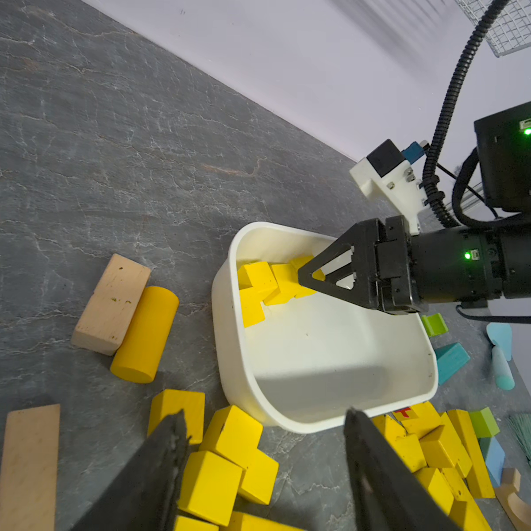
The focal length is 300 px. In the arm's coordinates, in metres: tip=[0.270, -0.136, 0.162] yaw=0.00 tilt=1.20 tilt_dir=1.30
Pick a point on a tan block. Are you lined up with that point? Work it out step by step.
Tan block: pixel (110, 306)
Where the gripper would land if lowered straight down: (131, 466)
Offset right in the image ≈ -0.043 m
Offset up in the image ≈ 0.083 m
Image right, in the arm's axes = (cos(yaw), sin(yaw)) = (cos(0.00), sin(0.00)) = (1.000, 0.000)
Image up, in the arm's axes = (-sin(yaw), cos(yaw)) = (0.000, 1.000)
Move = offset right × image right + offset up × image up = -0.043 × (1.000, 0.000) + 0.083 × (0.000, 1.000) = (-0.043, 0.083) m
New position = tip + move = (0.270, -0.136) + (-0.043, 0.083) = (0.227, -0.053) m
Length of the move = √((-0.043)² + 0.083²) = 0.093 m
Lined up (within 0.02 m)? 0.093 ≥ 0.02, so no
